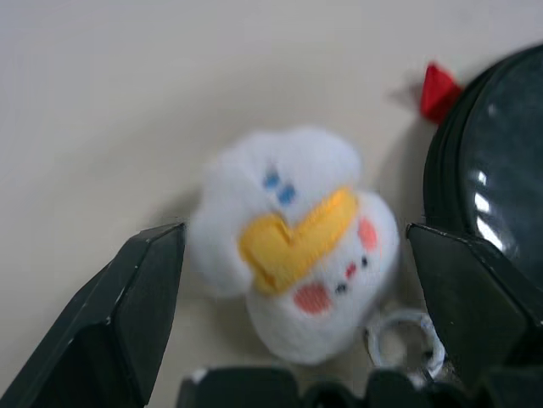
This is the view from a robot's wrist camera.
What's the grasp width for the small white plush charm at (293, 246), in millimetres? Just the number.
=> 66
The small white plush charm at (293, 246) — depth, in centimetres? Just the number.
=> 9.4
